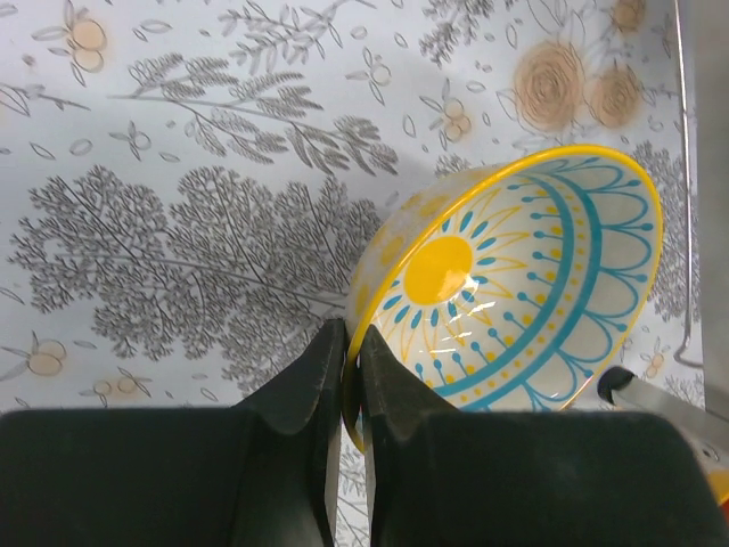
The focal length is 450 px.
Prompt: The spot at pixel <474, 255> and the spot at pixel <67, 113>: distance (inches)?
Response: Roughly 6.2 inches

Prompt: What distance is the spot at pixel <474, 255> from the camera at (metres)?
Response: Roughly 0.181 metres

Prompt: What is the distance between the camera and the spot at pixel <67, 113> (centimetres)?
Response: Roughly 15.3 centimetres

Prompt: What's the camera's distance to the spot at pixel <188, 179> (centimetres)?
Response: Roughly 17.0 centimetres

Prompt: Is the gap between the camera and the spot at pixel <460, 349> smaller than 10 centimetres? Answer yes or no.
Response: No

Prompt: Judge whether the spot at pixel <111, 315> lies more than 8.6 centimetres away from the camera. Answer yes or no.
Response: Yes

